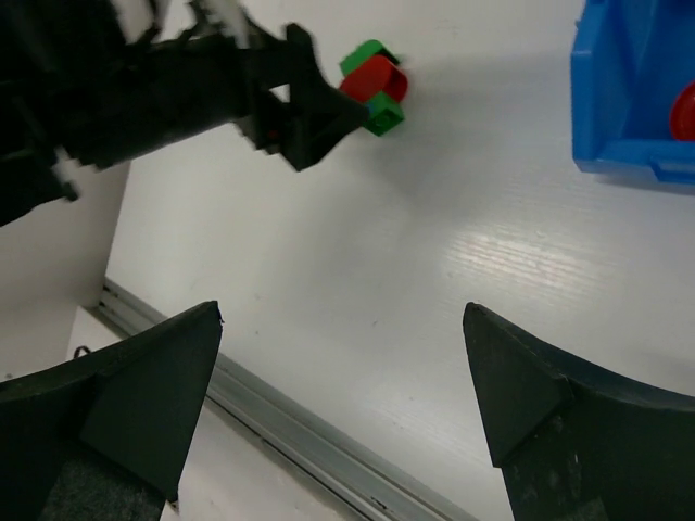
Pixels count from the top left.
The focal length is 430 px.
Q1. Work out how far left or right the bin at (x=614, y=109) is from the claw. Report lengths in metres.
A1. right: 0.159

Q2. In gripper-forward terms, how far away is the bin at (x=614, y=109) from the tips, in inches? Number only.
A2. 5.9

